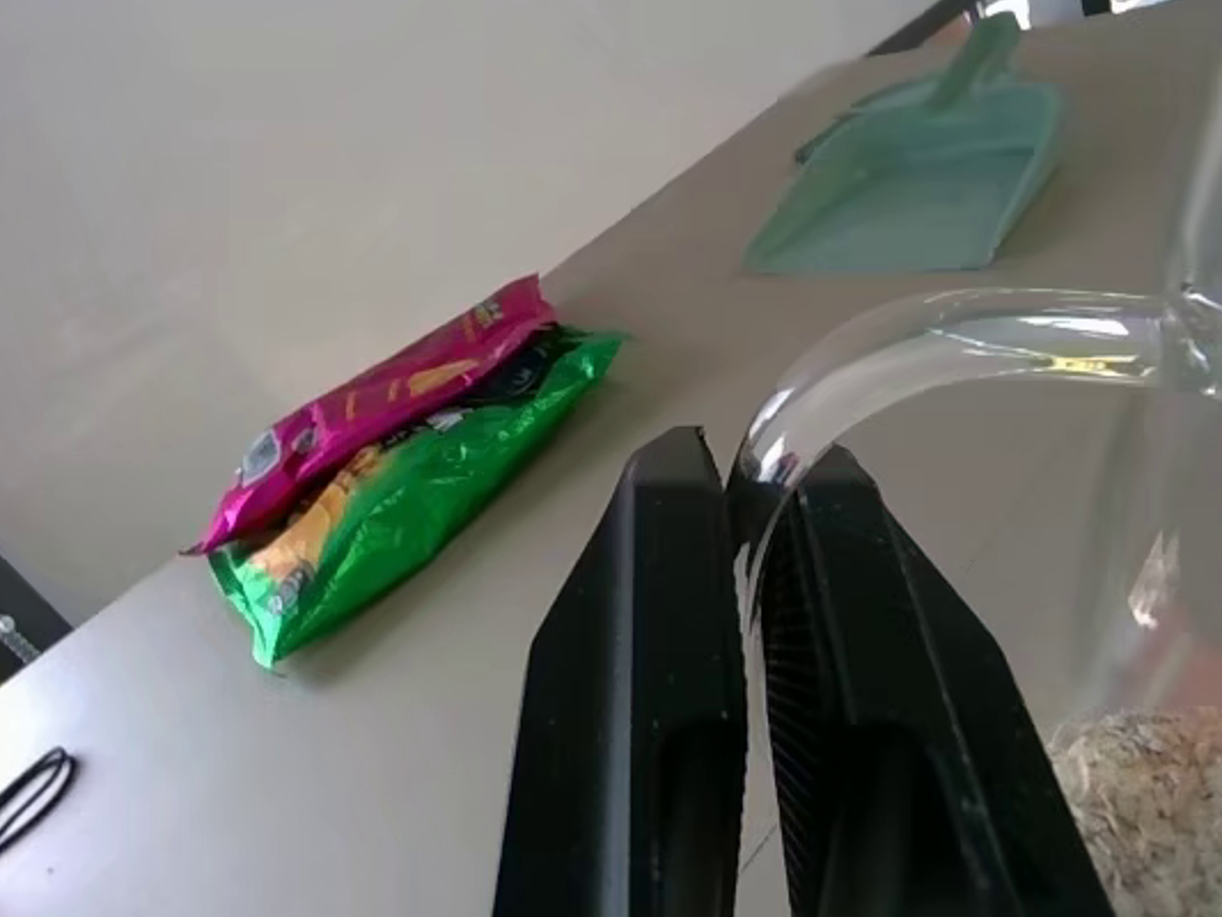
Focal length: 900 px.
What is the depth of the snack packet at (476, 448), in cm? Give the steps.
Real span ≈ 19.8 cm
Endpoints: (241, 613), (616, 350)
Span in the image = √((616 - 241)² + (613 - 350)²) = 458 px
Depth = focal length × real span / span in the image = 900 × 19.8 / 458 = 38.9 cm
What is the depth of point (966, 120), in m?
0.47
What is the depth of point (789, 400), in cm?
8.5
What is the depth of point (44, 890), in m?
0.30
